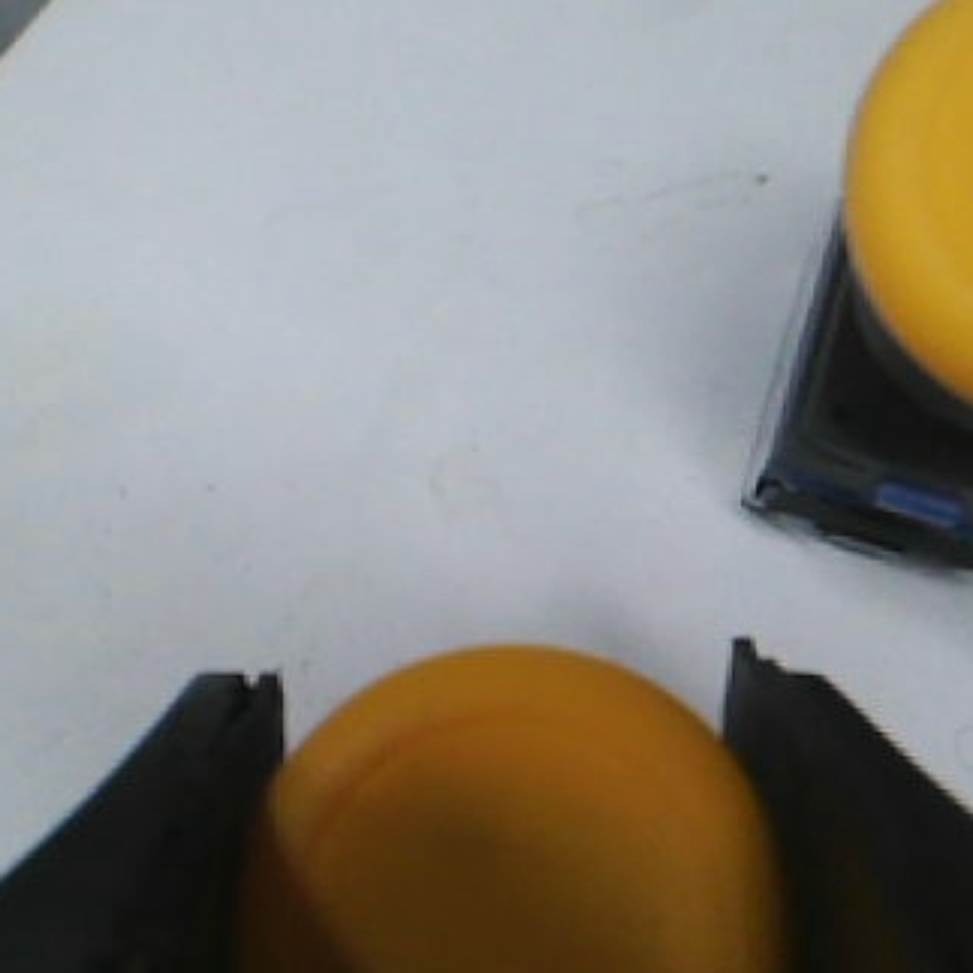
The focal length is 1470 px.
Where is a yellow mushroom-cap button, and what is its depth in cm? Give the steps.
Pixel: (513, 914)
Opposite edges: (239, 935), (781, 935)
Size in pixels = 781 - 239 = 542 px
Physical size ≈ 3.7 cm
Distance = focal length · physical size / size in pixels = 1470 · 3.7 / 542 = 10.0 cm
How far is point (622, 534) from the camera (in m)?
0.179
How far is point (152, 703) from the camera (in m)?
0.177
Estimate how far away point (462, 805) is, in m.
0.100
